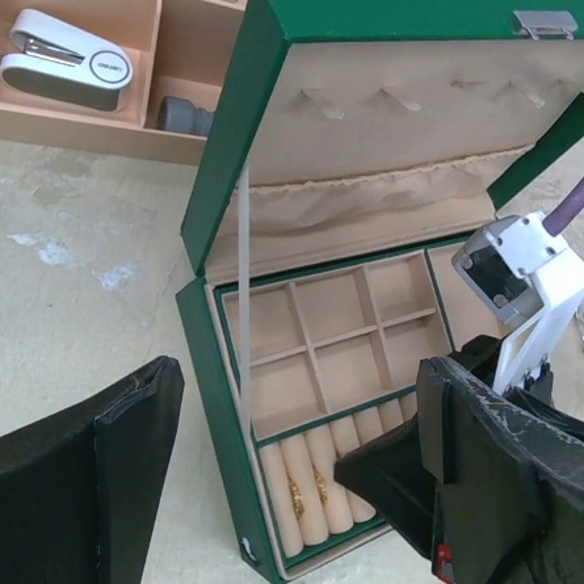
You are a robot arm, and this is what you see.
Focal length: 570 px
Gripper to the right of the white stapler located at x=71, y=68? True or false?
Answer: True.
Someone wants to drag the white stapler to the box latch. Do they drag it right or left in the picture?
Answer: right
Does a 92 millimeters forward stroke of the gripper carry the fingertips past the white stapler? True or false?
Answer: False.
